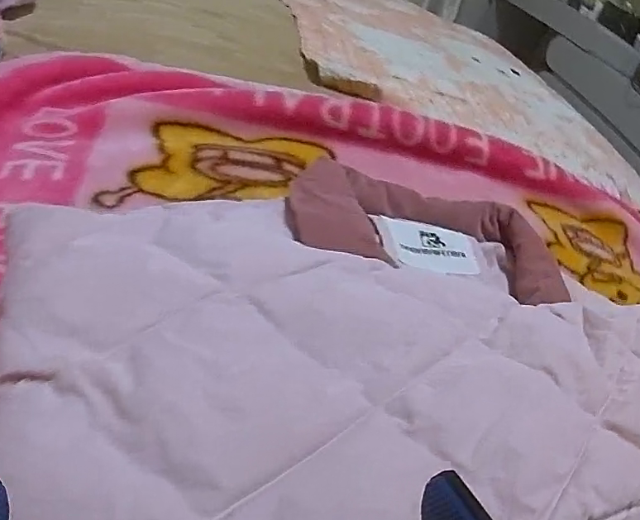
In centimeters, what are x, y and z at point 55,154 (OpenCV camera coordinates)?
(-20.5, -9.1, 36.2)

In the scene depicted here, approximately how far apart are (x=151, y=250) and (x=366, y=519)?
0.461 ft

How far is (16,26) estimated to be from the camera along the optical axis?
599 millimetres

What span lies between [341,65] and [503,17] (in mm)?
2391

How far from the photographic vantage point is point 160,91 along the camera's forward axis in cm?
45.5

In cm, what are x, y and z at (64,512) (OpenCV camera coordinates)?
(-7.5, 7.6, 12.6)

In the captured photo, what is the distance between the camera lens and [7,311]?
0.175m

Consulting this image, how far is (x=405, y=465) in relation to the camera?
0.537 ft

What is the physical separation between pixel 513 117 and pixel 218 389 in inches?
31.95

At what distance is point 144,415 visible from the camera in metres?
0.154

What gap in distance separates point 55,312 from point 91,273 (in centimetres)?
2.5

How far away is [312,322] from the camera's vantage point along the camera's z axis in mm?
204

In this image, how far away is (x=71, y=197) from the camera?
333 mm

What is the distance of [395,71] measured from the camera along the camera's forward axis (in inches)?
31.04

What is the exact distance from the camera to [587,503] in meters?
0.172

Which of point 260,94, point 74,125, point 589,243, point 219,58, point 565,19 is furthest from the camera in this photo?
point 565,19

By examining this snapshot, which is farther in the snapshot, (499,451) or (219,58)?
(219,58)

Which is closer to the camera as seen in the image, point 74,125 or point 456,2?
point 74,125

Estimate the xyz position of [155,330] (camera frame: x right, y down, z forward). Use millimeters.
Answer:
(-61, 26, 181)

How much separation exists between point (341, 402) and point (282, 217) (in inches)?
6.90

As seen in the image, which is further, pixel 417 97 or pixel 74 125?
pixel 417 97

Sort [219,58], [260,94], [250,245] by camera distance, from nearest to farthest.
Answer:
[250,245]
[260,94]
[219,58]

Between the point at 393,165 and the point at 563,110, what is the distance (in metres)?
0.796
